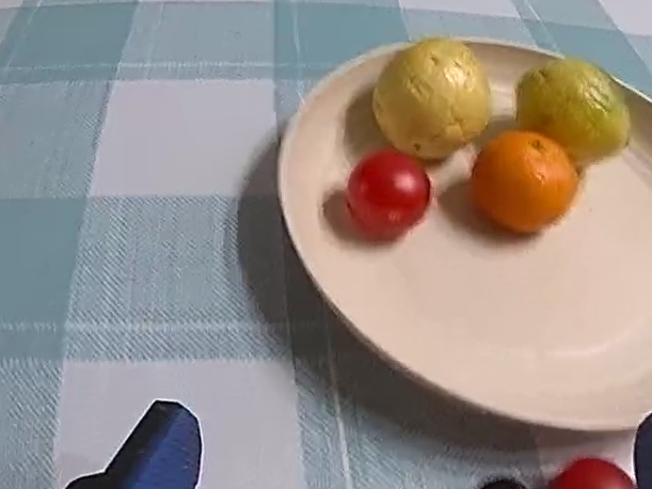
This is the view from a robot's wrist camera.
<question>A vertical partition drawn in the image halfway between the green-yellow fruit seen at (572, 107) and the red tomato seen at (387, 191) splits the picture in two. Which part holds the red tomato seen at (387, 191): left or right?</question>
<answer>left</answer>
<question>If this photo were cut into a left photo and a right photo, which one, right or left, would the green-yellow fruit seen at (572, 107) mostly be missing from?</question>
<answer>left</answer>
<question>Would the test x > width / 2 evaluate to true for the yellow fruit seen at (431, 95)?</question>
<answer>yes</answer>
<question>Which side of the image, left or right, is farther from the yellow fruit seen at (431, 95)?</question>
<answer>left</answer>
